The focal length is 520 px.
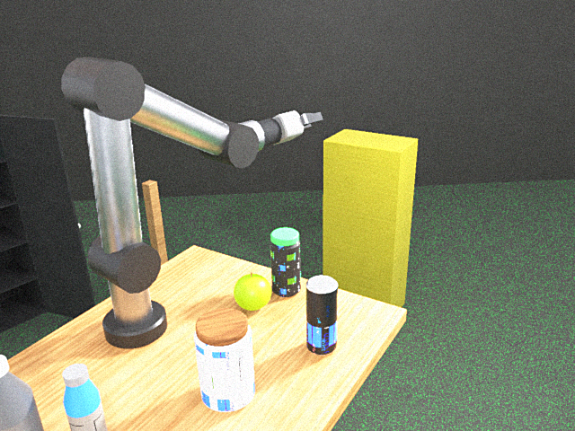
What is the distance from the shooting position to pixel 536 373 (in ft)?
6.779

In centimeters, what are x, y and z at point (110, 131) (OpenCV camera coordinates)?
(-27.2, -12.9, 80.3)

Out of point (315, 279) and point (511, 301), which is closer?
point (315, 279)

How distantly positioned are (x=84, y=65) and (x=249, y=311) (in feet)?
1.753

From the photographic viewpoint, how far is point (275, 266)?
1.045 metres

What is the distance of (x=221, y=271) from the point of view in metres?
1.173

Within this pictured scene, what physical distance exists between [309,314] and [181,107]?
422 mm

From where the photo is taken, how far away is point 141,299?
0.931 m

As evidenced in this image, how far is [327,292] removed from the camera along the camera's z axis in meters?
0.851

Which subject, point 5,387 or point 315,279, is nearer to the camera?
point 5,387

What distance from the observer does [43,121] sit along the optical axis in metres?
2.057

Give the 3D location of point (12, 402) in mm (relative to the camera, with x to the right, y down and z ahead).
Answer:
(-331, 225, 630)

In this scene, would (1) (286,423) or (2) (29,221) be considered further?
(2) (29,221)

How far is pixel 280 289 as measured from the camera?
1.061 metres

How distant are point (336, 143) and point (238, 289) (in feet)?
4.170

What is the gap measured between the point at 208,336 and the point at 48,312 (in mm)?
2086

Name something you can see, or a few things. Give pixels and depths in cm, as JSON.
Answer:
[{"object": "bottle", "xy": [82, 400], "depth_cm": 67.6}, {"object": "jar", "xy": [285, 262], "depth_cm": 103.2}, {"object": "can", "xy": [322, 314], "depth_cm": 86.7}]

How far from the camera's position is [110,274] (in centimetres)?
87.7
